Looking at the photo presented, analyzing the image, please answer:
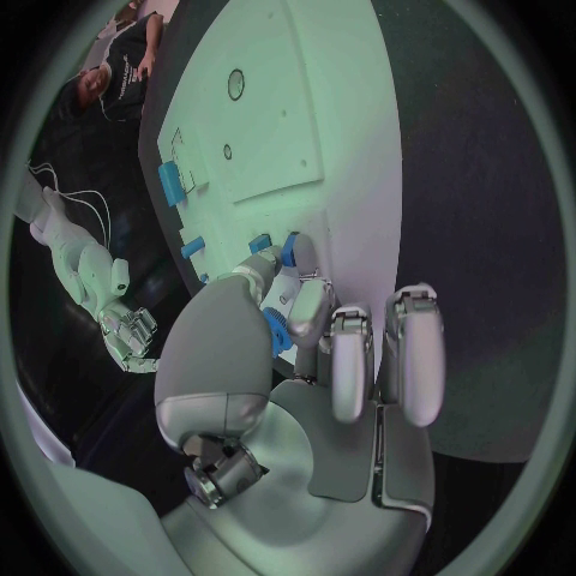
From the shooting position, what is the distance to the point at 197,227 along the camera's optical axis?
0.764 ft

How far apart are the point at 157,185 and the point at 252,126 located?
41.0 cm

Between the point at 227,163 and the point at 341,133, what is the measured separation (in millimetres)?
109

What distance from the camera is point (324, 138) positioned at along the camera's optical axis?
0.282 feet

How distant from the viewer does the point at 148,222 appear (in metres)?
0.77

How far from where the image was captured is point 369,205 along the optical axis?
0.303ft

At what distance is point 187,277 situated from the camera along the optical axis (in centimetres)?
49.5

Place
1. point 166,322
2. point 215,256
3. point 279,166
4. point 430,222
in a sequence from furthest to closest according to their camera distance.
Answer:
point 166,322
point 215,256
point 279,166
point 430,222

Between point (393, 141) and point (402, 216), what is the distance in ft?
0.12

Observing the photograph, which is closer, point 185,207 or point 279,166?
point 279,166

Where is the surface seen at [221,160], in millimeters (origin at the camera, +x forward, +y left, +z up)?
(137, 70, 103)

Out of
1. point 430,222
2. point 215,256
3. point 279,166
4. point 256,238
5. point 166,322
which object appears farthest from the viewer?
point 166,322

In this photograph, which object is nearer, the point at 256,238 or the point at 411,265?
the point at 411,265

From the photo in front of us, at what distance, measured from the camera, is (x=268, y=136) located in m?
0.10

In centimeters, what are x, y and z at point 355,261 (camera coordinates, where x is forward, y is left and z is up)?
(11.7, -4.9, 1.7)

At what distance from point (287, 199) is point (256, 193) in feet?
0.10

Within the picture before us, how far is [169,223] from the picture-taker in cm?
37.3

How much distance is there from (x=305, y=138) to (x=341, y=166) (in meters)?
0.03

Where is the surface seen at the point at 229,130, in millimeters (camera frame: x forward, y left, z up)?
(114, 55, 113)

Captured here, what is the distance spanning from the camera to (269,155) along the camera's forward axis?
0.11 meters

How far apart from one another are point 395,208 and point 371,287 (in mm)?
53

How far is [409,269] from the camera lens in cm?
9.5
